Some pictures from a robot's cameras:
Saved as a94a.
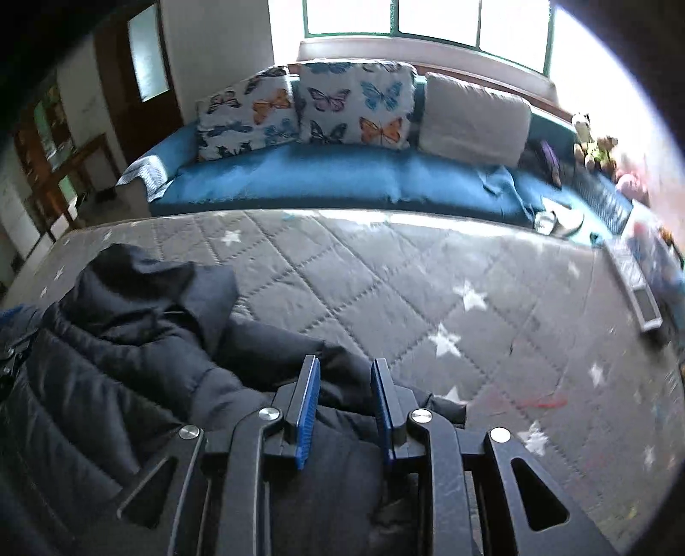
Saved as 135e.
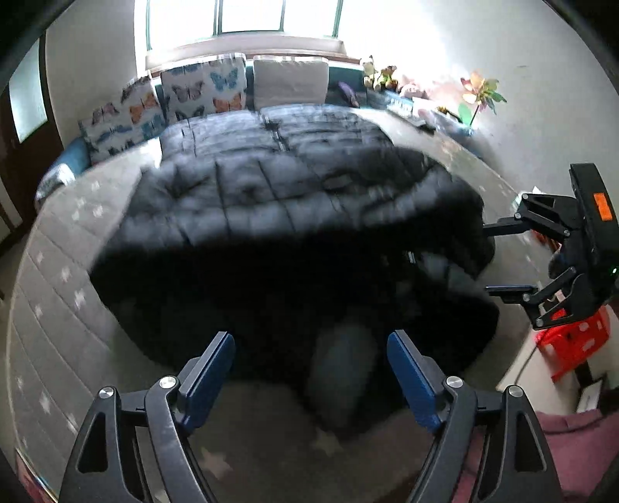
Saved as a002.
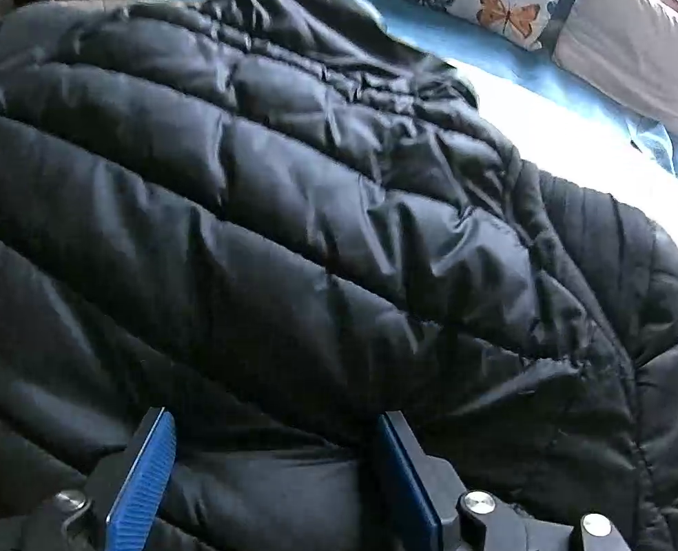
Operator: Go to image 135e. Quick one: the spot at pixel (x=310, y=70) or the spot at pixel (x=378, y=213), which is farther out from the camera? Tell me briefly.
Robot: It's the spot at pixel (x=310, y=70).
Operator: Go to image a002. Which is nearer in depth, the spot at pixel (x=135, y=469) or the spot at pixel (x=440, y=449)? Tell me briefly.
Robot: I'd say the spot at pixel (x=135, y=469).
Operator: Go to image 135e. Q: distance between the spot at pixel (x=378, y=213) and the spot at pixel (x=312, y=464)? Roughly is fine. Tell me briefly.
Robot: It comes to 0.23 metres.
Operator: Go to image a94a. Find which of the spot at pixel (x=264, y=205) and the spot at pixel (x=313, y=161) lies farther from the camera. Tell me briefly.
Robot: The spot at pixel (x=313, y=161) is the more distant one.
